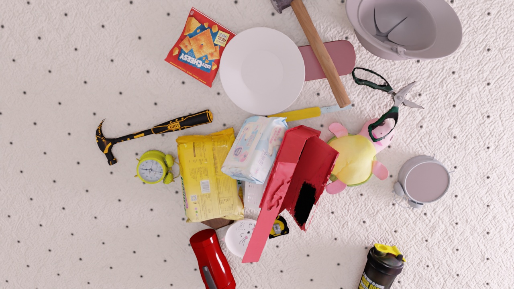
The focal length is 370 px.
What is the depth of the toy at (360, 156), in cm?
93.0
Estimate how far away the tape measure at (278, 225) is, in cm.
102.2
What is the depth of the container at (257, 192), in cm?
97.0
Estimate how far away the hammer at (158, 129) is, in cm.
95.9
